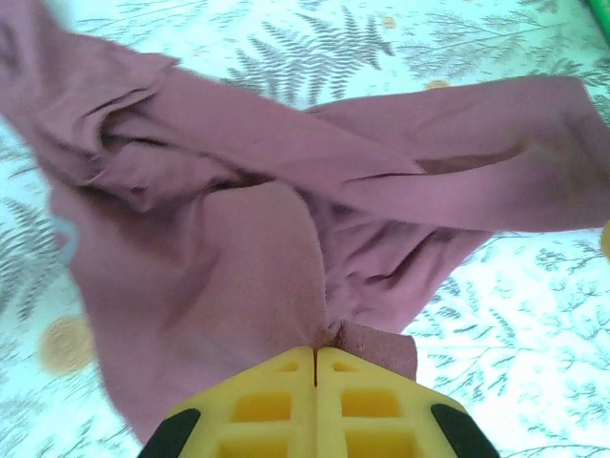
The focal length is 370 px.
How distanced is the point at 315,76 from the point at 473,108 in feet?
0.43

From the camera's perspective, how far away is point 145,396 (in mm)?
236

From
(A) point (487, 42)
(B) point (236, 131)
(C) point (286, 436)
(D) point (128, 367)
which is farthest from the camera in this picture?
(A) point (487, 42)

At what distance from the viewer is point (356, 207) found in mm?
254

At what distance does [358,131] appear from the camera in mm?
293

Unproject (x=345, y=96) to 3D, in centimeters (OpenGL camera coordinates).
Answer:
(3.1, 11.1, -30.9)

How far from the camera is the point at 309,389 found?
7.1 centimetres

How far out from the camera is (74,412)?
0.24 meters

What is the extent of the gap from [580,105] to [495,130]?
0.08m

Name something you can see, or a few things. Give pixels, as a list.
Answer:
- maroon shirt [238, 248]

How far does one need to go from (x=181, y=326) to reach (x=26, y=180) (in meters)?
0.18

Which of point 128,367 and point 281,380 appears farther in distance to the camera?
point 128,367

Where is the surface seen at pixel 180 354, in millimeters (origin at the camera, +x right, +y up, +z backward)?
(-80, -78, -231)

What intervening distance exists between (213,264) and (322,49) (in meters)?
0.21

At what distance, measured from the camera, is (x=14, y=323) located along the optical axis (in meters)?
0.26

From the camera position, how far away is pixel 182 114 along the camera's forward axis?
282 millimetres

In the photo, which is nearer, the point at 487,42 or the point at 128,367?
the point at 128,367

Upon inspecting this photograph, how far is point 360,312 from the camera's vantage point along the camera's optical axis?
248 millimetres
